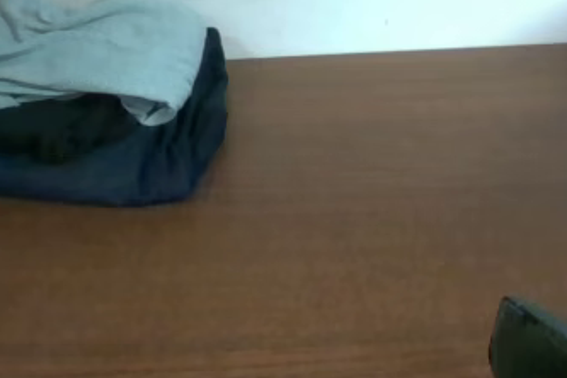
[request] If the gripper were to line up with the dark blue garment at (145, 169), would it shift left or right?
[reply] Left for the dark blue garment at (145, 169).
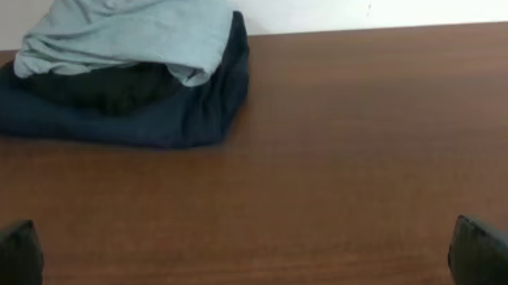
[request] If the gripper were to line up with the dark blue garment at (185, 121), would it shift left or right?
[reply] Left for the dark blue garment at (185, 121).
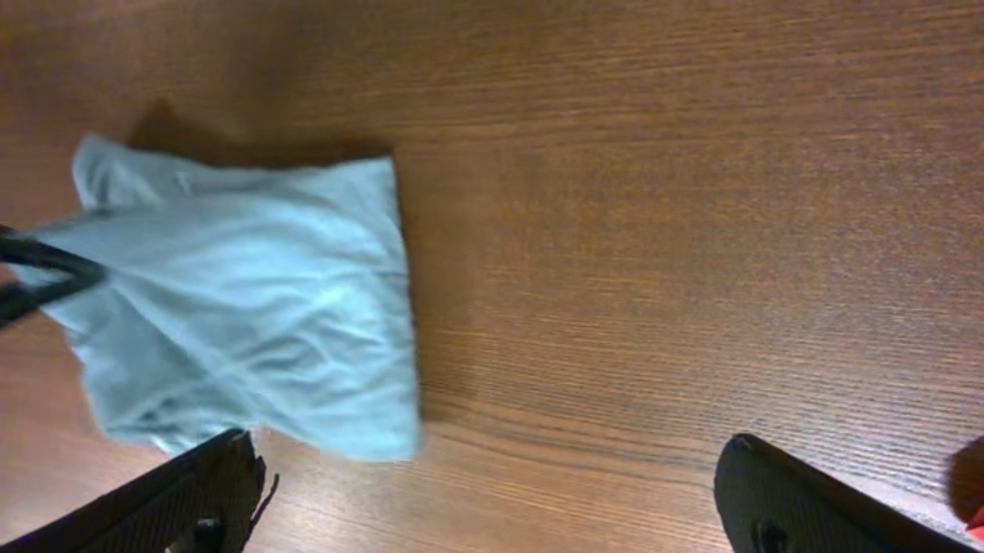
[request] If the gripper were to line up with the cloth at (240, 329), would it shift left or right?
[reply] Left for the cloth at (240, 329).
